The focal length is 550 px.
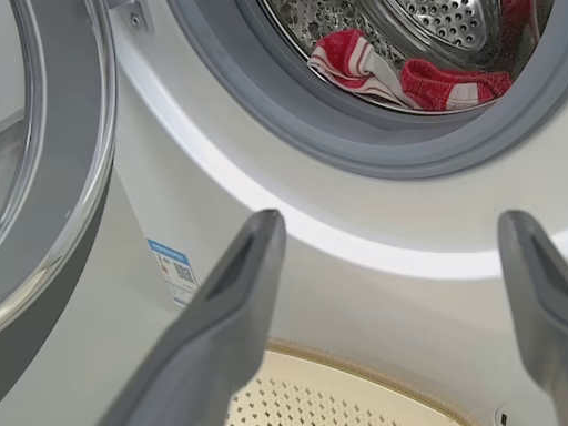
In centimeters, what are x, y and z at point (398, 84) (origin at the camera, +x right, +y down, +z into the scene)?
(9.4, -10.5, 43.6)

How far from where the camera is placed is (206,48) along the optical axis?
411mm

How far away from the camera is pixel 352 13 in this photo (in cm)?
64.8

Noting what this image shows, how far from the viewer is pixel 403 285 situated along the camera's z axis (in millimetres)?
413

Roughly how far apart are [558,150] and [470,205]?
0.076m

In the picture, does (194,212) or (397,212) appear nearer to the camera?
(397,212)

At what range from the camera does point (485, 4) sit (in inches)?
24.05

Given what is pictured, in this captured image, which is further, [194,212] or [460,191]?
[194,212]

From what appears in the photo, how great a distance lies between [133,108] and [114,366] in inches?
13.00

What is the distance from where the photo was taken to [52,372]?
0.685 m

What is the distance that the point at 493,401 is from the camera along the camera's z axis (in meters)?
0.435

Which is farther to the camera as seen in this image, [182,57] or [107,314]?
[107,314]

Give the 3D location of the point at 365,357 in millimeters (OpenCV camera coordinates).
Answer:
(75, 134, 507)

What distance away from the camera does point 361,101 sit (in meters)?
0.439

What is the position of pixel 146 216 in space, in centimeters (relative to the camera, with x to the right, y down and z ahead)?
(-14.0, 0.3, 59.4)

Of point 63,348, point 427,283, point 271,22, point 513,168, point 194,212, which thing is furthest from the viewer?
point 63,348

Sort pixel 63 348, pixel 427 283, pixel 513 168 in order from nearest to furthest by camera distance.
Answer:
pixel 513 168 < pixel 427 283 < pixel 63 348

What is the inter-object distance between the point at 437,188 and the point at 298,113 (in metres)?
0.120

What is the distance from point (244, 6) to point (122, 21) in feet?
0.317

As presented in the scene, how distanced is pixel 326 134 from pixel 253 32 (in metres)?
0.114

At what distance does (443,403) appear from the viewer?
40.1 cm

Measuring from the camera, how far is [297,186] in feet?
1.472

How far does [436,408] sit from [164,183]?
1.020 ft
